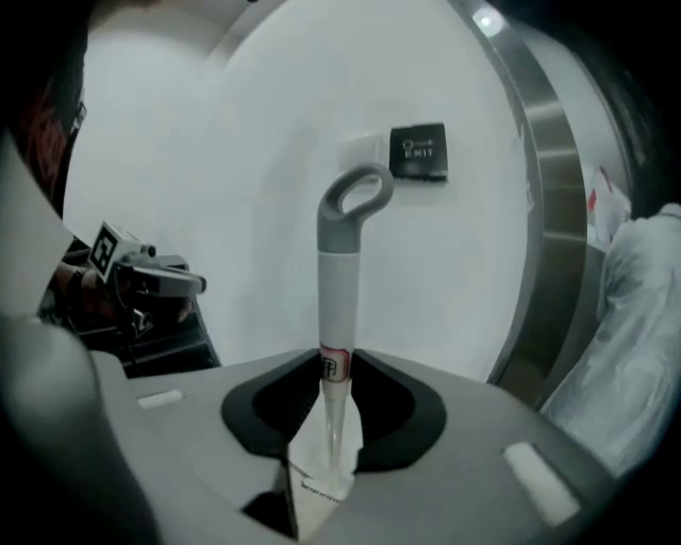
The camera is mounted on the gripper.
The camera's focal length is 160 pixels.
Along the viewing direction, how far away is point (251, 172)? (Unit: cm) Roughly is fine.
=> 42
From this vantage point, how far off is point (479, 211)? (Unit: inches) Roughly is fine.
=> 6
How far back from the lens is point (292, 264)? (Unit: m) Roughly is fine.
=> 0.35
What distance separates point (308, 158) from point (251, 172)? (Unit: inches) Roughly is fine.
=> 9
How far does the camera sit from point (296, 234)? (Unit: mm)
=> 341
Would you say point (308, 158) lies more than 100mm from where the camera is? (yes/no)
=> Yes.
